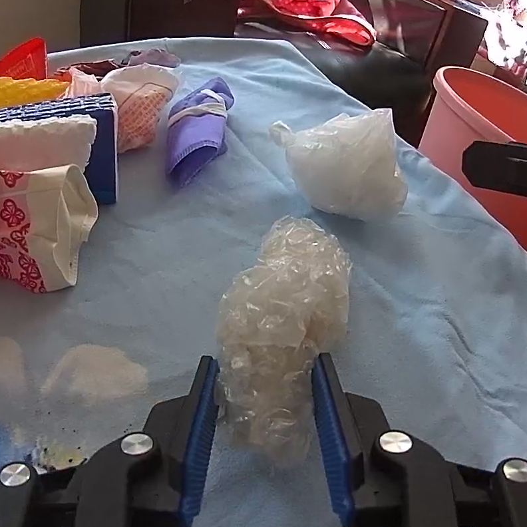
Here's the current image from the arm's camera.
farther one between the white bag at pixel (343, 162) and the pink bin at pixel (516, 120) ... The pink bin.
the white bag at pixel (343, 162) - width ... 53 millimeters.
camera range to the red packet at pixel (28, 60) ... 225 millimeters.
